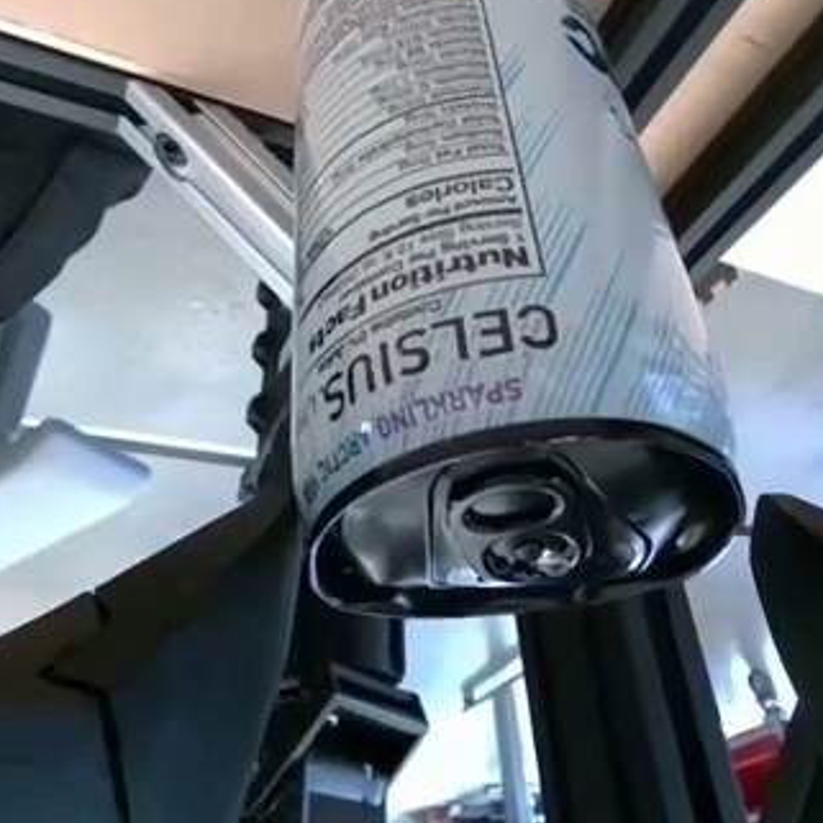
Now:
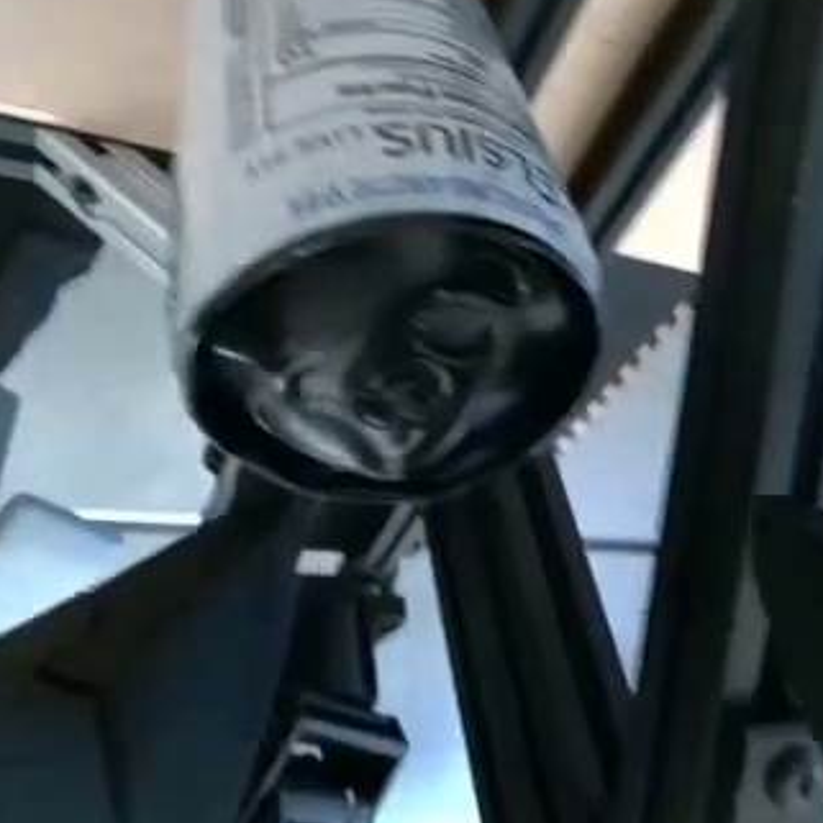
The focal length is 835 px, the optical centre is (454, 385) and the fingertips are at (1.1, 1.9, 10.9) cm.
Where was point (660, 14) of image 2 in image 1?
[815, 13]
